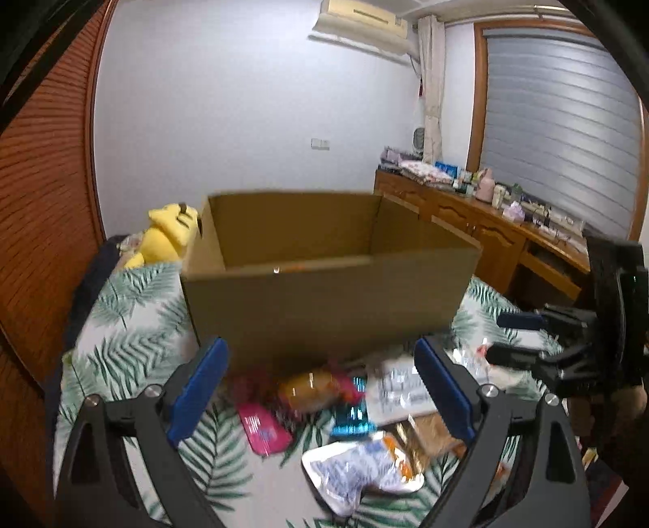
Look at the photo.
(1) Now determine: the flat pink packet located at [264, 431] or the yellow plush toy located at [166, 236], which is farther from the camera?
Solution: The yellow plush toy
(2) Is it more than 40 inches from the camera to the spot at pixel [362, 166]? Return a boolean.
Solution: True
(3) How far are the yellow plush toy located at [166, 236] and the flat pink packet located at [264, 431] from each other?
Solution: 32.2 inches
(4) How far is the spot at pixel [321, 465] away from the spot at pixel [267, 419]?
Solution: 2.4 inches
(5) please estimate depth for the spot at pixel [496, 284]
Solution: 48.7 inches
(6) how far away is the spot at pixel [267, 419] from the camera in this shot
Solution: 7.1 inches
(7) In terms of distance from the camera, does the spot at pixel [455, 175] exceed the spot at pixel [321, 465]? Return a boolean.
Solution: True
